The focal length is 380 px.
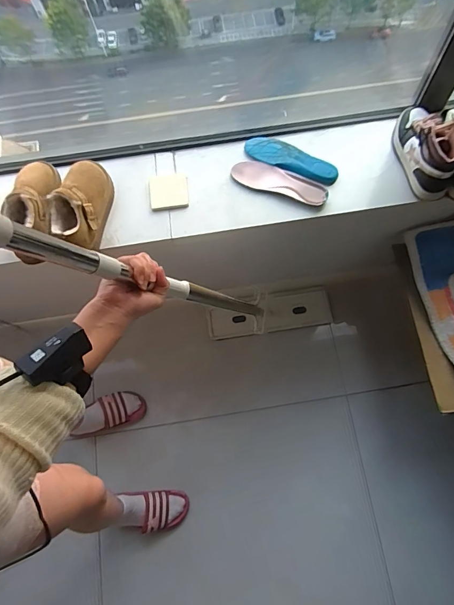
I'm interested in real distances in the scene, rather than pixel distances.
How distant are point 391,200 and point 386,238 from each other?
21.9cm

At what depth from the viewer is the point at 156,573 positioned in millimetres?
1421

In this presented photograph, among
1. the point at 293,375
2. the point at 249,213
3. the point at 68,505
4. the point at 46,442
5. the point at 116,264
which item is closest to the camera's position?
the point at 46,442

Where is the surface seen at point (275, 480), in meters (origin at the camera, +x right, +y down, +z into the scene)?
(0.198, 0.714, 1.480)

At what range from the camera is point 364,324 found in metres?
1.277

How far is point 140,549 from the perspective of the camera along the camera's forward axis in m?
1.506

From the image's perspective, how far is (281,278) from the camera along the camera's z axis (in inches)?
48.76

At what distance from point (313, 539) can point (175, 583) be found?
0.538 meters

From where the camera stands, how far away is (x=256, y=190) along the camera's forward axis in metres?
0.904

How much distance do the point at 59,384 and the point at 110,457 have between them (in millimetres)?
879

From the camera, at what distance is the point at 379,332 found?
124.7 centimetres

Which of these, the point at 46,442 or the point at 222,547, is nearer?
the point at 46,442

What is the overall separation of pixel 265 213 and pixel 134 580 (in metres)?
1.437

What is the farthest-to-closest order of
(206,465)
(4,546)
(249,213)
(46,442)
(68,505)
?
(206,465) > (249,213) > (68,505) > (4,546) > (46,442)

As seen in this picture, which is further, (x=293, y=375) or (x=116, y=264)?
(x=293, y=375)

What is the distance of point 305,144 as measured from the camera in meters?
0.957

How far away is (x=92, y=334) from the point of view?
46.1cm

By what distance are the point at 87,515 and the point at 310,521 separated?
3.065 feet

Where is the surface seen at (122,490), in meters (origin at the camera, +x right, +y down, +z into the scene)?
(-0.307, 0.560, 1.124)

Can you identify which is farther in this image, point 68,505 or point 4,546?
point 68,505

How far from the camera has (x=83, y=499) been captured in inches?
27.73

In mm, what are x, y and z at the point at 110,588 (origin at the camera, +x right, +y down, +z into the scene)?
(-432, 1077, 1407)

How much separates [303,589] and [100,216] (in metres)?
1.315
